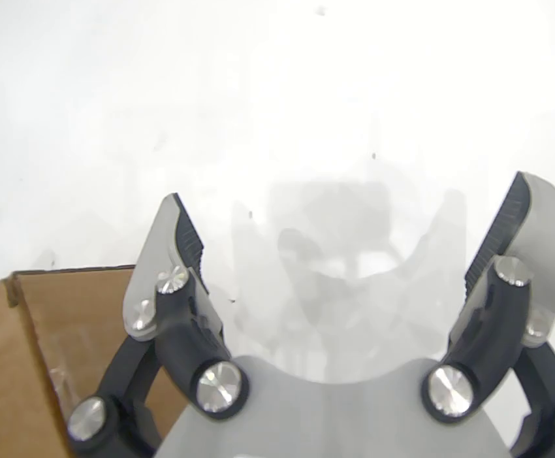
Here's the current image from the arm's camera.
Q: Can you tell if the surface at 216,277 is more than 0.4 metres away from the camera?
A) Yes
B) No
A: B) No
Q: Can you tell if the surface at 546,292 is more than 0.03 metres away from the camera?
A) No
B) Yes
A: B) Yes
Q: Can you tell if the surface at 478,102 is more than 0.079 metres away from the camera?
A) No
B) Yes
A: B) Yes
